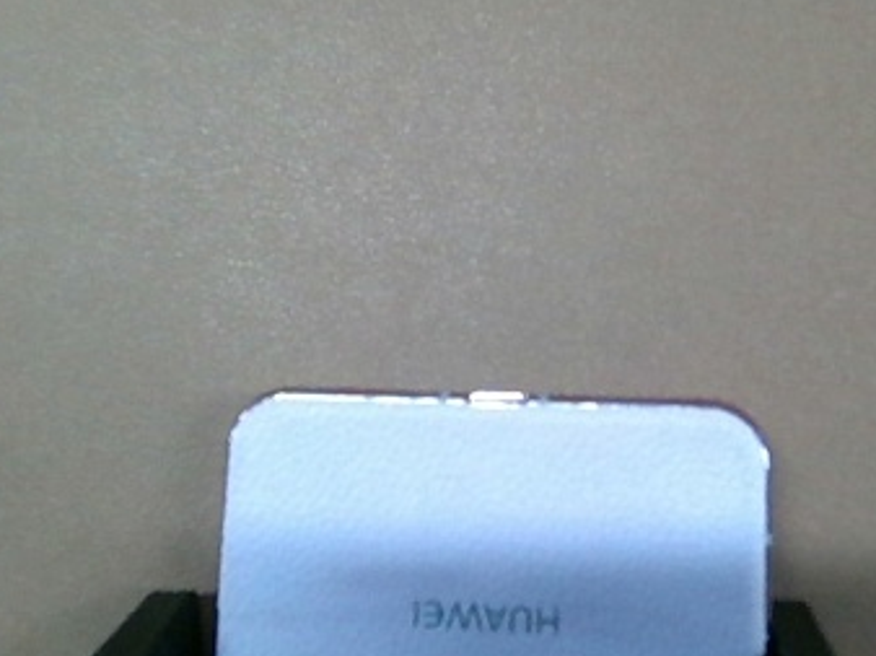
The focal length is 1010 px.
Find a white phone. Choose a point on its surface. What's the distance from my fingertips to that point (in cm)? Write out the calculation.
Where the fingertips would meet: pixel (484, 628), depth ≈ 16.4 cm
White phone: pixel (496, 597), depth ≈ 13.7 cm
Ahead = object depth − fingertip depth = 13.7 − 16.4 = -2.7 cm
Right of the fingertips ≈ 0.3 cm
Down from the fingertips ≈ -1.4 cm
Distance = √(ahead² + right² + down²) = √((-2.7)² + 0.3² + (-1.4)²) = 3.1 cm
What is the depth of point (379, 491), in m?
0.14
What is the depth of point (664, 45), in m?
0.17
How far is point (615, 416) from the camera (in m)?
0.14
